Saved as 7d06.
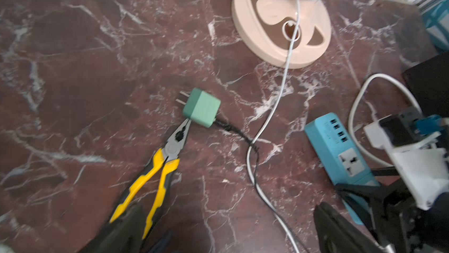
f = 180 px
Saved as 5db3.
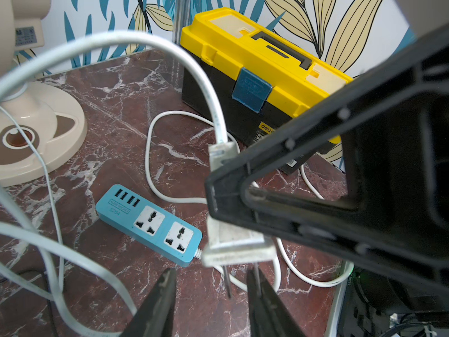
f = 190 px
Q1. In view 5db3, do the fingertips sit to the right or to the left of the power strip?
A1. right

